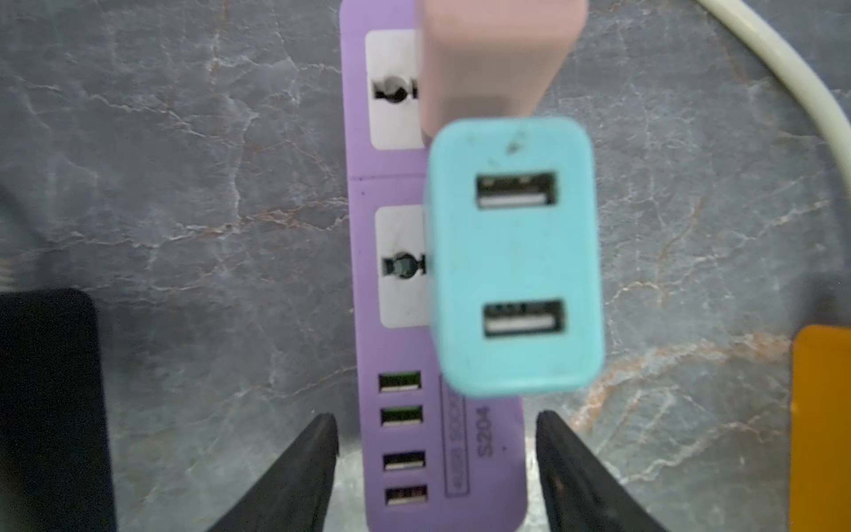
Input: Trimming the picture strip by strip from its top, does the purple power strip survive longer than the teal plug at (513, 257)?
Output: Yes.
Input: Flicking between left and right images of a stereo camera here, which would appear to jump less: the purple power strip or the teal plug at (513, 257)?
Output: The purple power strip.
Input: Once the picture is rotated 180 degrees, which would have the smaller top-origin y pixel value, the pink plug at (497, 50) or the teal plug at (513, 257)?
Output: The teal plug.
